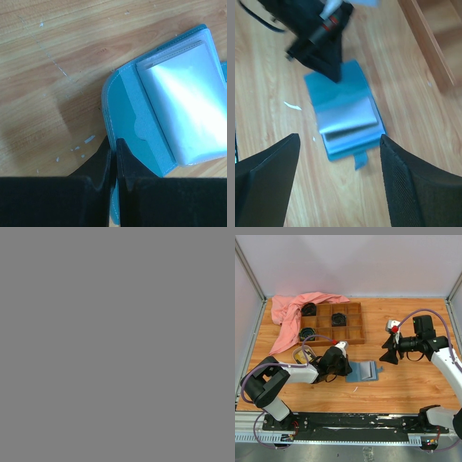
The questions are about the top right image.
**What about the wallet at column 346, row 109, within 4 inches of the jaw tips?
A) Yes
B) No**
B) No

